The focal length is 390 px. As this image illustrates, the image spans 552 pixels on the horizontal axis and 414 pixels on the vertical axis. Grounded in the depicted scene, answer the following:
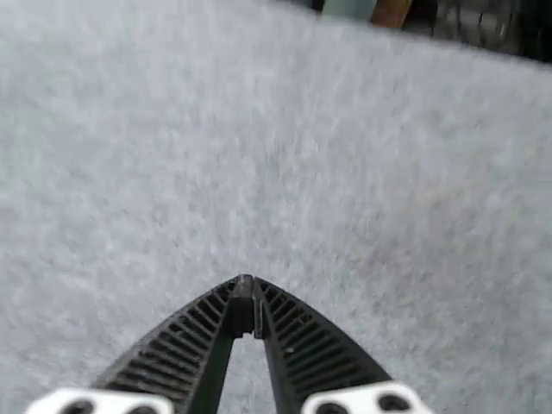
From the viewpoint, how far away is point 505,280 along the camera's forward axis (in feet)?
0.89

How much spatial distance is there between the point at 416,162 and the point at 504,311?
118 mm

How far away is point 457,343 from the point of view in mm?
262

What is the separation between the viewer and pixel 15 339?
266mm

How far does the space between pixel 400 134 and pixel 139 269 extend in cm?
21.6

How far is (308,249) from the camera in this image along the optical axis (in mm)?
278

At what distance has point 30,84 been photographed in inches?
12.23

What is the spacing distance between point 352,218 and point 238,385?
0.14 metres

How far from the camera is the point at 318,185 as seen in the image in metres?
0.29

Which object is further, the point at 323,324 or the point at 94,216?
the point at 94,216

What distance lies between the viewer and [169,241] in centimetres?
28.2

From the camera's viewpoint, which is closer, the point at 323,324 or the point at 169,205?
the point at 323,324

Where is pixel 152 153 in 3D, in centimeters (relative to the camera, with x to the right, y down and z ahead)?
(-8.6, -3.7, 29.7)

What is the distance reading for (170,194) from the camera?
290mm

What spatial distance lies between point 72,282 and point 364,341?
0.20 metres

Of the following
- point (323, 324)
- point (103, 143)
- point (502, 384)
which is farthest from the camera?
point (103, 143)

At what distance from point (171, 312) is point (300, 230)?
0.11 meters

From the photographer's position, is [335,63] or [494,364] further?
[335,63]

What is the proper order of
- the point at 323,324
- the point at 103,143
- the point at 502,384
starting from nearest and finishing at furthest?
the point at 323,324
the point at 502,384
the point at 103,143

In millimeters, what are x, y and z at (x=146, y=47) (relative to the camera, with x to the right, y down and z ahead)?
(-97, -125, 317)

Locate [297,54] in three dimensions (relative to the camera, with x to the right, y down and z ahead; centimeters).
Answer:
(2.4, -11.9, 31.4)

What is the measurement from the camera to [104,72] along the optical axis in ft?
1.02

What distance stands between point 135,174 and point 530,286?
290 millimetres
